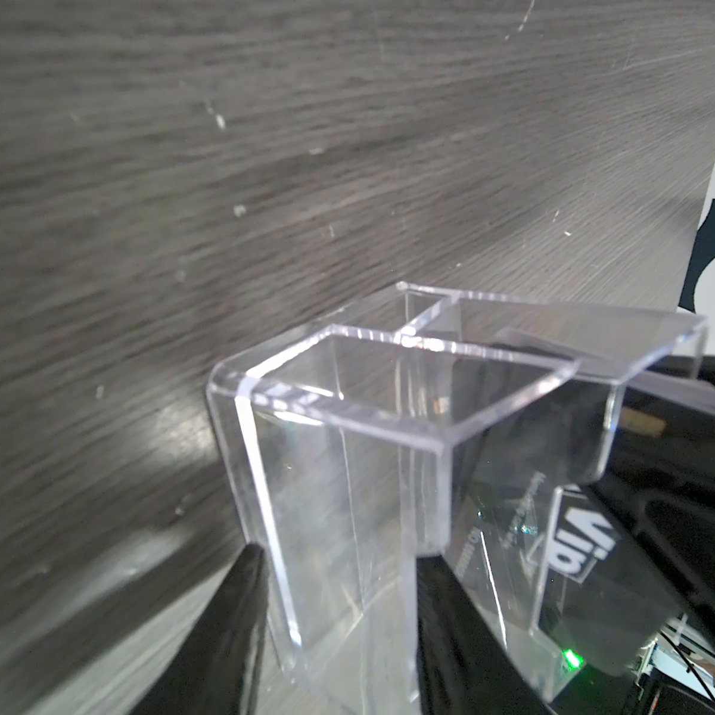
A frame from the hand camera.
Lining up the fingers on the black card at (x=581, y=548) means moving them 6.1 cm to the right and 0.5 cm up.
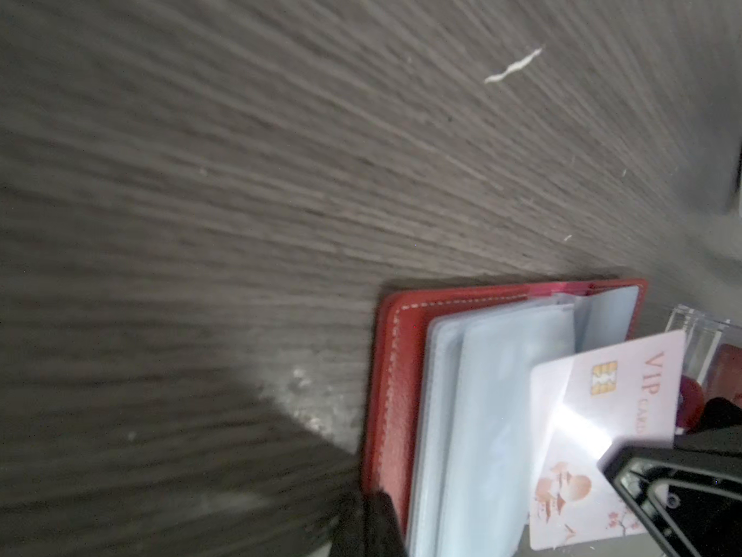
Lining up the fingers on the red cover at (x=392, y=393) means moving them 0.9 cm to the right and 3.5 cm up.
